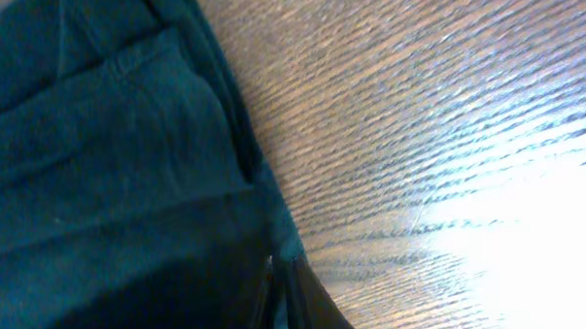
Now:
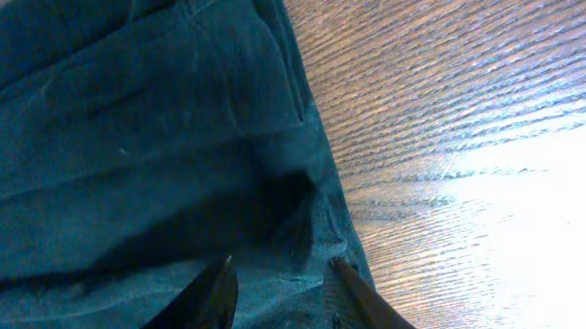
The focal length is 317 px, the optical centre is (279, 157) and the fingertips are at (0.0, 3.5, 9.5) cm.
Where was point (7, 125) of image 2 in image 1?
out of view
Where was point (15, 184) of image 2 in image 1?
out of view
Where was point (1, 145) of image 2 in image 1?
out of view
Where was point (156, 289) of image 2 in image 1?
out of view
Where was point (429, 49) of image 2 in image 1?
[382, 100]
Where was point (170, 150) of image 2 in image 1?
[110, 217]
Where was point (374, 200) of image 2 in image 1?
[340, 259]
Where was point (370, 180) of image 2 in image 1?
[333, 238]
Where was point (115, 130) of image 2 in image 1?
[46, 199]
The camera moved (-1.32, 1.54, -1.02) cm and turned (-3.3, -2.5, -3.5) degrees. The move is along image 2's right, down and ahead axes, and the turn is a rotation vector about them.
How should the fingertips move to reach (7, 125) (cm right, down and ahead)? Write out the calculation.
Same point in image 1: out of view, so can't triangulate
Depth ~ 15.0 cm
Right of the camera ~ -13.1 cm
Down from the camera ~ -1.5 cm
From the fingertips = (right, down, depth) - fingertips = (-13.1, -1.5, 15.0) - (0.0, 3.5, 9.5) = (-13.1, -5.0, 5.5) cm
Would closing now pinch that exact spot? no
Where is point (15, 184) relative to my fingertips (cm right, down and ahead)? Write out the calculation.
Same point in image 1: out of view, so can't triangulate
Depth ~ 16.3 cm
Right of the camera ~ -13.8 cm
Down from the camera ~ 1.5 cm
From the fingertips = (right, down, depth) - fingertips = (-13.8, 1.5, 16.3) - (0.0, 3.5, 9.5) = (-13.8, -2.0, 6.8) cm
Would closing now pinch that exact spot? no
